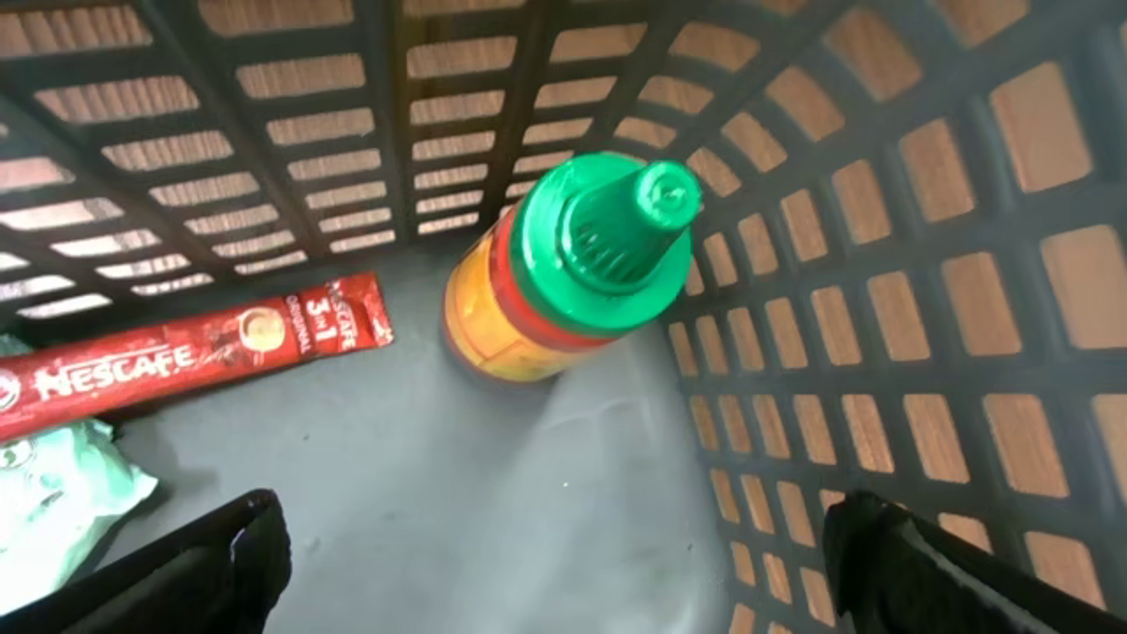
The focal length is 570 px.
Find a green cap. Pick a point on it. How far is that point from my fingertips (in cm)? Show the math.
Where the fingertips would meet: pixel (559, 520), depth ≈ 9.5 cm
Green cap: pixel (608, 210), depth ≈ 10.6 cm
Ahead = object depth - fingertip depth = 10.6 - 9.5 = 1.1 cm
Right of the fingertips ≈ 0.9 cm
Down from the fingertips ≈ -5.4 cm
Total distance = √(ahead² + right² + down²) = √(1.1² + 0.9² + (-5.4)²) = 5.6 cm
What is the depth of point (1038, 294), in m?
0.121
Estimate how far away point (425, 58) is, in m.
0.131
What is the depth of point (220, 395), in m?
0.238
